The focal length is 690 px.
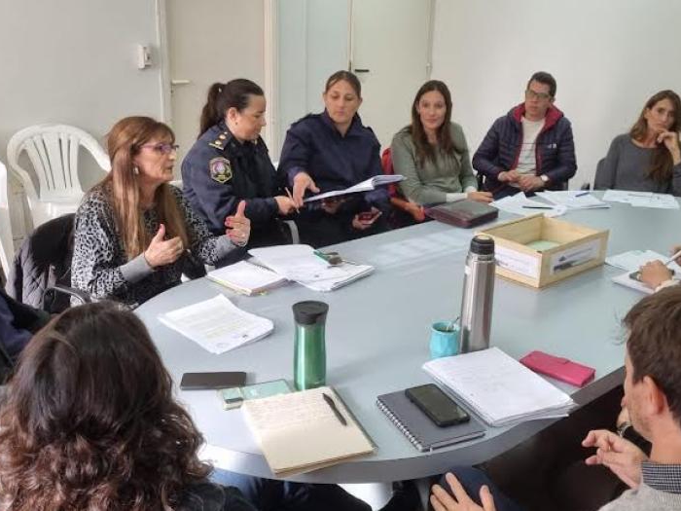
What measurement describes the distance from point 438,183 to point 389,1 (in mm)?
2520

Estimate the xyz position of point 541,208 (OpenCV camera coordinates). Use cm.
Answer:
(91, -21, 308)

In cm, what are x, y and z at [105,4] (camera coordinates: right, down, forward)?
(-142, -152, 421)

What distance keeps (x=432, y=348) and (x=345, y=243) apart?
92cm

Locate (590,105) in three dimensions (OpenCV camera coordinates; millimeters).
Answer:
(1860, -1117, 5041)

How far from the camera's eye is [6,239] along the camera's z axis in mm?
3730

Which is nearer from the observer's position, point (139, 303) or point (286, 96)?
point (139, 303)

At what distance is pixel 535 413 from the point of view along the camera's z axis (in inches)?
56.2

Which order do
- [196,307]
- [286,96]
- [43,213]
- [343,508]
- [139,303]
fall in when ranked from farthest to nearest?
[286,96], [43,213], [139,303], [196,307], [343,508]

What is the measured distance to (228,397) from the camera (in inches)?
57.1

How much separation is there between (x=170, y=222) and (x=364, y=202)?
1194 mm

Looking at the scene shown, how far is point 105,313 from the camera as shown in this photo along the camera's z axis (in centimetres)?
97

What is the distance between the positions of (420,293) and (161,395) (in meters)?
1.22

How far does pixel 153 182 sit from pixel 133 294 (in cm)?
38

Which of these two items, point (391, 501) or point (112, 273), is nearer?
point (391, 501)

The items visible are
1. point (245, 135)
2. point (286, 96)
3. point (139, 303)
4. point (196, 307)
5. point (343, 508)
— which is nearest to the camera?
point (343, 508)

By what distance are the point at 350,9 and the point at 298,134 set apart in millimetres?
2493

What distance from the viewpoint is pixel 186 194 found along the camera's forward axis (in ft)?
9.59

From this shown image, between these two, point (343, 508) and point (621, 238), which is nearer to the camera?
point (343, 508)

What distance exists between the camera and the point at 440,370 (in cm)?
157

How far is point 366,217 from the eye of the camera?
3.28 metres

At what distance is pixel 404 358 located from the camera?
5.48ft

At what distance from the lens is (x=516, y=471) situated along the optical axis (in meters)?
2.24
